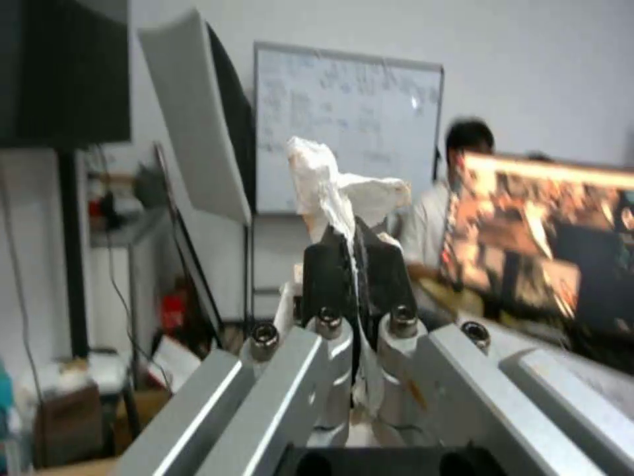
What's the distance from my viewpoint to point [72, 288]? Tell me briefly. -> In this image, the depth of point [72, 288] is roughly 111 centimeters.
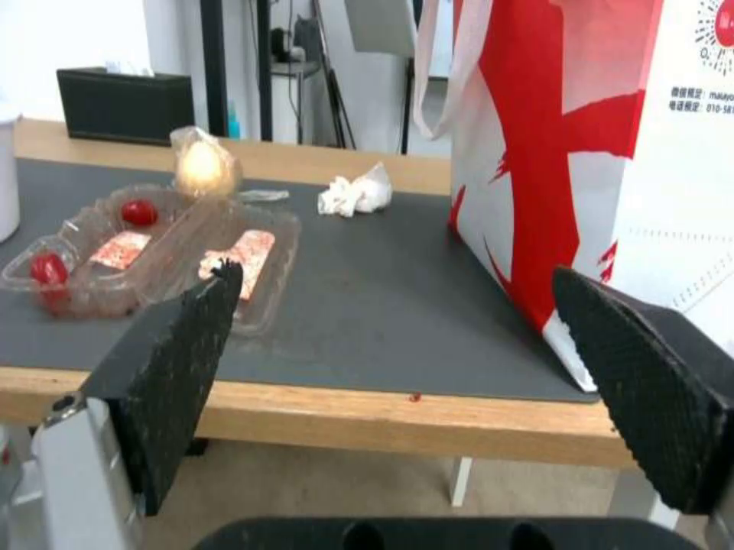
What's the distance from my viewpoint to the crumpled tissue at [355, 193]? Tell me briefly. -> In this image, the depth of the crumpled tissue at [355, 193] is roughly 53 centimeters.
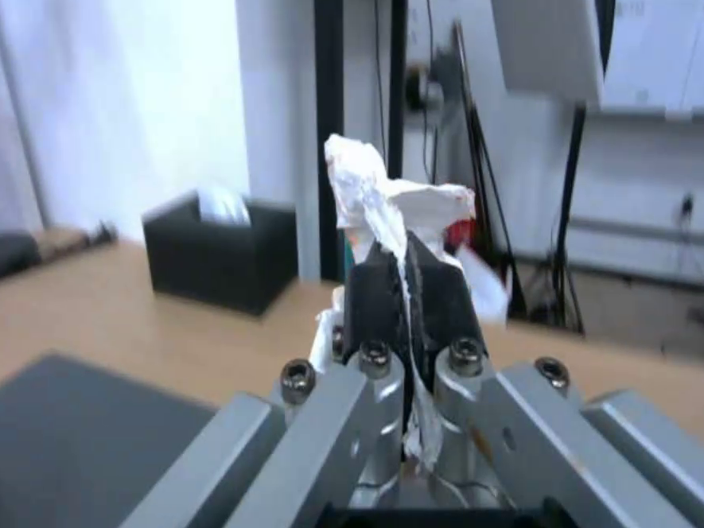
What's the distance from my viewpoint to point [593, 95]? Tell me briefly. -> In this image, the depth of point [593, 95] is roughly 125 centimeters.
